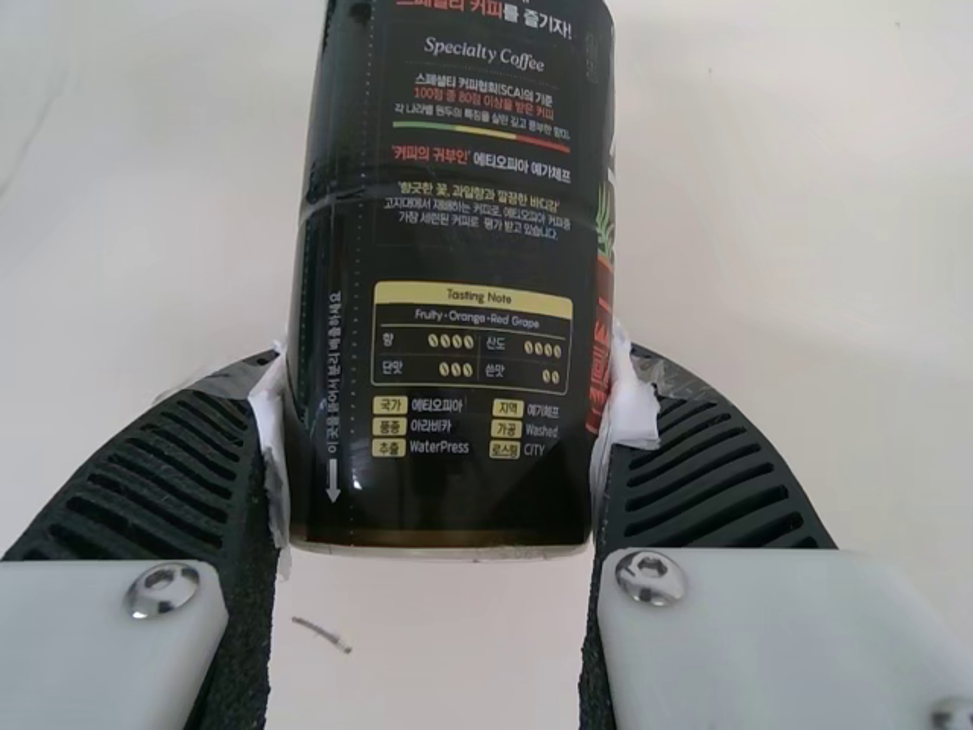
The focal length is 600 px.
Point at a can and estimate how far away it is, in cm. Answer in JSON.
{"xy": [450, 335], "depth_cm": 9.2}
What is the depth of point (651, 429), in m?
0.093
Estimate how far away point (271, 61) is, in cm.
29.4
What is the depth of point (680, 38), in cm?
25.6
